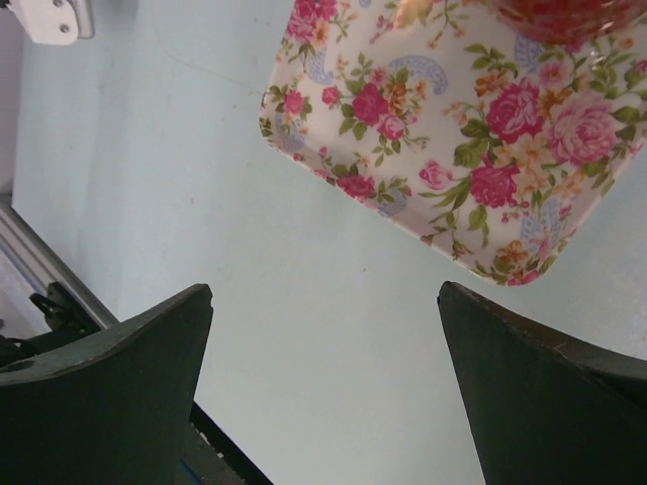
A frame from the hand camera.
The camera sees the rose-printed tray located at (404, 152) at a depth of 9.7 inches.
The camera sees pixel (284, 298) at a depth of 12.7 inches.
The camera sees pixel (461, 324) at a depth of 5.0 inches.
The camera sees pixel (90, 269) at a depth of 18.8 inches.
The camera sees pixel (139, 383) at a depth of 3.7 inches.
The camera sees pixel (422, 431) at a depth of 10.8 inches.
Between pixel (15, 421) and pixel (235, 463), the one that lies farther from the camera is pixel (235, 463).
